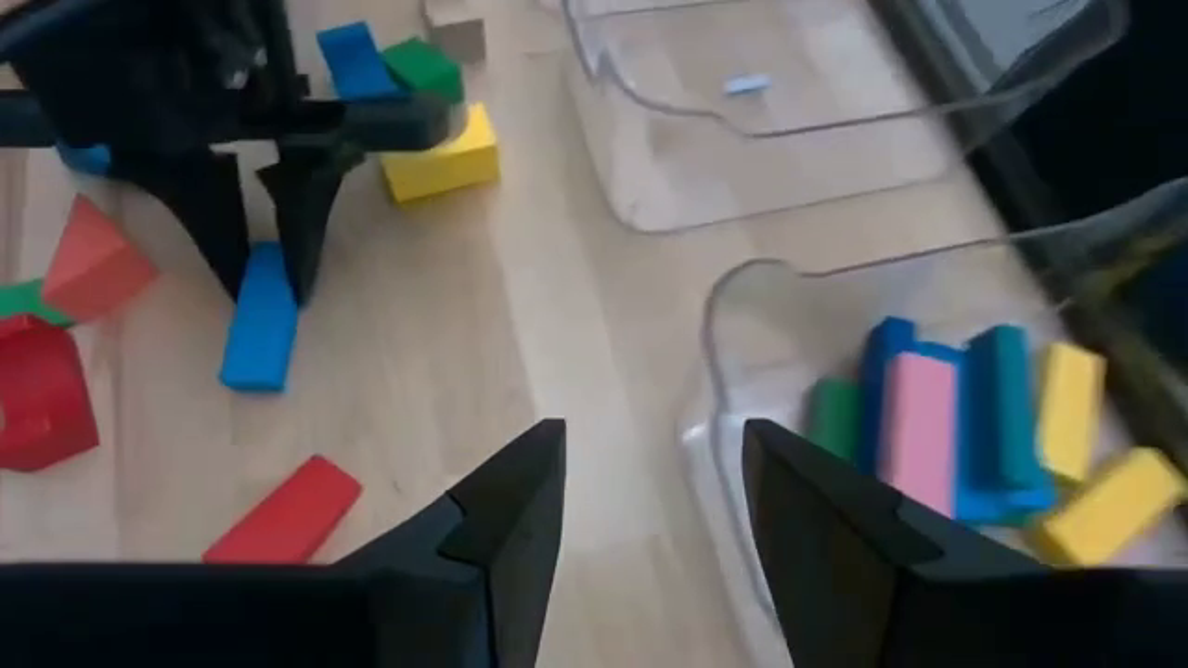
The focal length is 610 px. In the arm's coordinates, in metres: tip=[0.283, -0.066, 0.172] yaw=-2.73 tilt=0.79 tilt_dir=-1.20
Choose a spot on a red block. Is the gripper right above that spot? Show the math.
Red block: at (47, 425)
Spot straight below the gripper: (606, 543)
Offset right in the picture: about -0.232 m
Offset up in the picture: about 0.040 m
Picture right, in the arm's axes = (cos(yaw), sin(yaw)) = (cos(-2.73), sin(-2.73)) = (-0.916, -0.400)
Picture up, in the arm's axes = (-sin(yaw), cos(yaw)) = (0.400, -0.916)
Move = offset right * picture right + offset up * picture up = -0.232 * (-0.916, -0.400) + 0.040 * (0.400, -0.916) = (0.229, 0.056) m
New position = tip + move = (0.283, -0.066) + (0.229, 0.056) = (0.512, -0.010) m
Distance to move = sqrt(0.229^2 + 0.056^2) = 0.236 m
Lined up (within 0.02 m)? 0.236 >= 0.02, so no
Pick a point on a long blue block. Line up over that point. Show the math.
Long blue block: at (893, 336)
Spot straight below the gripper: (606, 543)
Offset right in the picture: about 0.133 m
Offset up in the picture: about 0.086 m
Picture right, in the arm's axes = (cos(yaw), sin(yaw)) = (cos(-2.73), sin(-2.73)) = (-0.916, -0.400)
Picture up, in the arm's axes = (-sin(yaw), cos(yaw)) = (0.400, -0.916)
Move = offset right * picture right + offset up * picture up = 0.133 * (-0.916, -0.400) + 0.086 * (0.400, -0.916) = (-0.087, -0.132) m
New position = tip + move = (0.283, -0.066) + (-0.087, -0.132) = (0.196, -0.198) m
Distance to move = sqrt((-0.087)^2 + (-0.132)^2) = 0.158 m
Lined up before moving (within 0.02 m)? 0.158 >= 0.02, so no
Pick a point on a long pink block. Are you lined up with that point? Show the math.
Long pink block: at (917, 457)
Spot straight below the gripper: (606, 543)
Offset right in the picture: about 0.126 m
Offset up in the picture: about 0.028 m
Picture right, in the arm's axes = (cos(yaw), sin(yaw)) = (cos(-2.73), sin(-2.73)) = (-0.916, -0.400)
Picture up, in the arm's axes = (-sin(yaw), cos(yaw)) = (0.400, -0.916)
Move = offset right * picture right + offset up * picture up = 0.126 * (-0.916, -0.400) + 0.028 * (0.400, -0.916) = (-0.104, -0.076) m
New position = tip + move = (0.283, -0.066) + (-0.104, -0.076) = (0.179, -0.142) m
Distance to move = sqrt((-0.104)^2 + (-0.076)^2) = 0.129 m
Lined up (within 0.02 m)? 0.129 >= 0.02, so no
